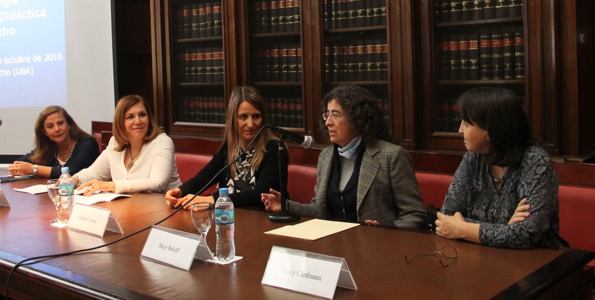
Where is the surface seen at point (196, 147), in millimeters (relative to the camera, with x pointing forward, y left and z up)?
(4102, 695, 19)

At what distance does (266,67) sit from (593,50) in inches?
78.2

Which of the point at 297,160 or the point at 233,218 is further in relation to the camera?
the point at 297,160

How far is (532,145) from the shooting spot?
1.95m

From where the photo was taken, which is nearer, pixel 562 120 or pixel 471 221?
pixel 471 221

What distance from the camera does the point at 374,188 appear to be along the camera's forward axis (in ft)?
8.09

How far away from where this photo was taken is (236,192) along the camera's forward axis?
2.76 meters

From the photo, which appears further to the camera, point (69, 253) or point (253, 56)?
point (253, 56)

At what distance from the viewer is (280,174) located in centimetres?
216

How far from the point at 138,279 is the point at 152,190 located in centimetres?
155

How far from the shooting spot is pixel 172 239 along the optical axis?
5.52 feet

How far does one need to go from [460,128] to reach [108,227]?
1276 mm

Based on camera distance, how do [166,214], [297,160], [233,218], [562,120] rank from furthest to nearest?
[297,160] → [562,120] → [166,214] → [233,218]

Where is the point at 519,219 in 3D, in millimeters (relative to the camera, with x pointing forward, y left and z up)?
(1774, -662, -207)

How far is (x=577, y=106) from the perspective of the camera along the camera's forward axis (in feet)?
9.29

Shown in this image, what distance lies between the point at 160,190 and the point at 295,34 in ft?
4.58

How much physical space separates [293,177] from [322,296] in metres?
2.09

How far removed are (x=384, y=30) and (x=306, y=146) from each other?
159 centimetres

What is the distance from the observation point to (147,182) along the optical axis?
299cm

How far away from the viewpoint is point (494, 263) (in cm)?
156

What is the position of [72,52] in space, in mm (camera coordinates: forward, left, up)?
(5102, 1933, 839)

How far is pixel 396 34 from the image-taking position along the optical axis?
335 cm

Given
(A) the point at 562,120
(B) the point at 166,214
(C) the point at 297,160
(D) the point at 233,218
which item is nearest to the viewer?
(D) the point at 233,218
